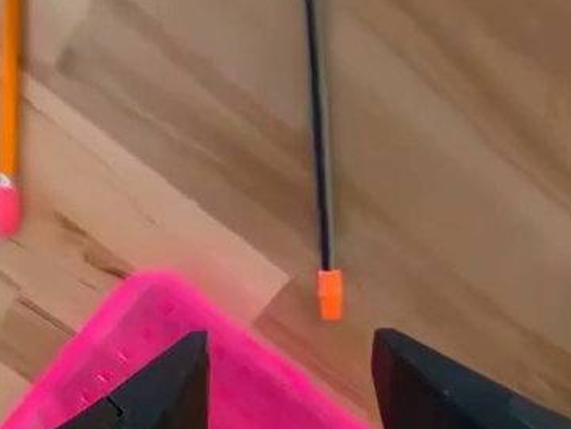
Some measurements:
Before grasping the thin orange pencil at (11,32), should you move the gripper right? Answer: no
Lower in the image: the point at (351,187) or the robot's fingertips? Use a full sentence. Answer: In the image, the robot's fingertips appear lower than the point at (351,187).
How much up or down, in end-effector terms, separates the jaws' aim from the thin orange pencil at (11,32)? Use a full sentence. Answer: In the gripper frame, the vertical correction needed to align with the thin orange pencil at (11,32) is 72 millimetres up.
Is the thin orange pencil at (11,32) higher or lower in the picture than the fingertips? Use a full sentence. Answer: The thin orange pencil at (11,32) is higher in the picture.
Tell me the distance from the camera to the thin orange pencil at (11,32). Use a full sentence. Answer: The thin orange pencil at (11,32) sits 220 millimetres from the camera.
